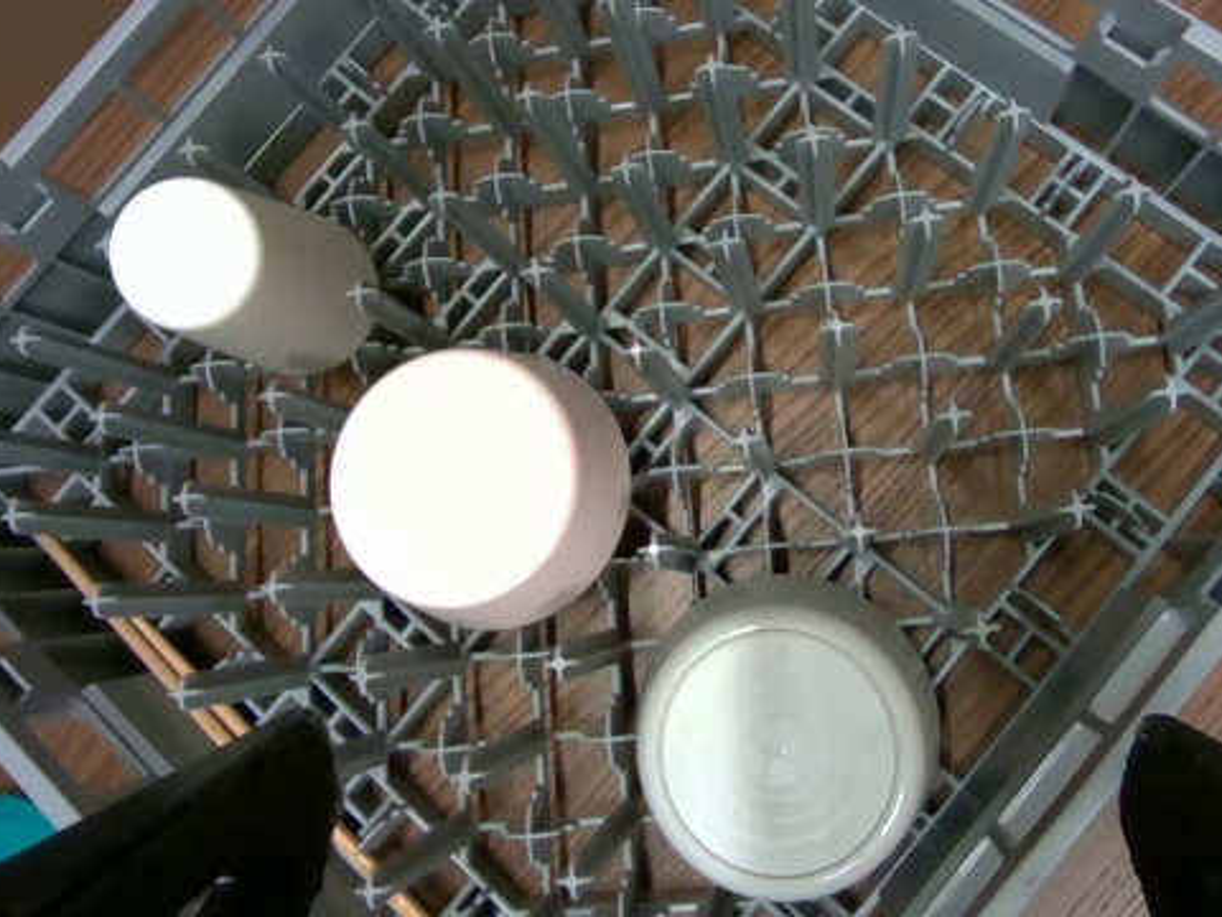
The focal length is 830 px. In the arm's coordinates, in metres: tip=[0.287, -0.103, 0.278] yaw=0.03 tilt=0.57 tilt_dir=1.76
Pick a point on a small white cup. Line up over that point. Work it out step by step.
Small white cup: pixel (238, 268)
Going straight down, the gripper lands at: (781, 632)
Error right in the picture ≈ -0.200 m
Error up in the picture ≈ 0.129 m
Picture right, in the arm's axes = (cos(yaw), sin(yaw)) = (cos(0.03), sin(0.03)) = (1.000, 0.030)
Picture up, in the arm's axes = (-sin(yaw), cos(yaw)) = (-0.030, 1.000)
Move = error right × picture right + error up × picture up = -0.200 × (1.000, 0.030) + 0.129 × (-0.030, 1.000) = (-0.204, 0.123) m
Target = tip + move = (0.287, -0.103) + (-0.204, 0.123) = (0.083, 0.020) m
Length of the move = √((-0.204)² + 0.123²) = 0.238 m
Lined up already (within 0.02 m)? 0.238 ≥ 0.02, so no
